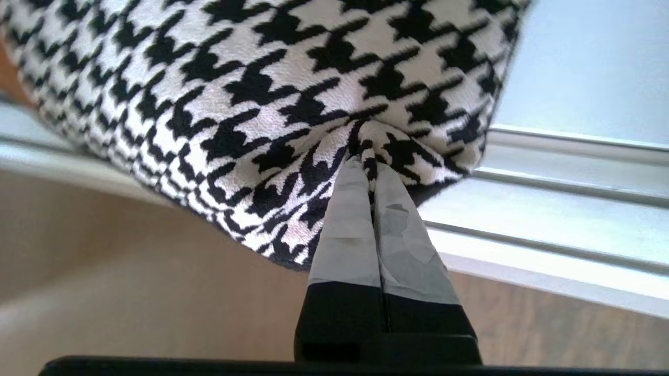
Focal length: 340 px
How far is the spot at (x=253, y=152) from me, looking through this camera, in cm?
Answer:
Around 16.5 cm
